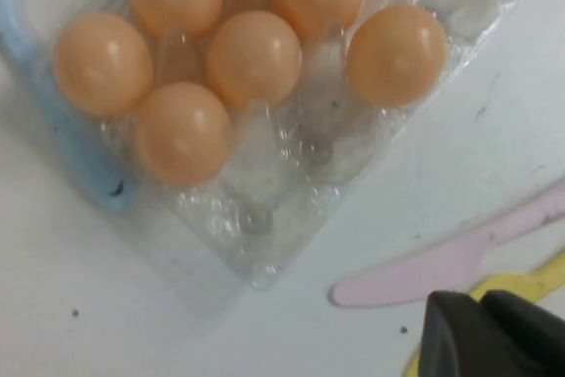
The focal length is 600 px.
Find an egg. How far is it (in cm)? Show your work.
Location: (397, 53)
Endpoints: (347, 56), (447, 56)
Size in the image = 447 - 347 = 100 px
Actual size ≈ 4.6 cm
Distance from the camera = focal length · actual size / size in the image = 600 · 4.6 / 100 = 27.6 cm
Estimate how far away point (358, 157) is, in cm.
32.0
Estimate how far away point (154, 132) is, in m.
0.27
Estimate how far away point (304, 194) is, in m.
0.32
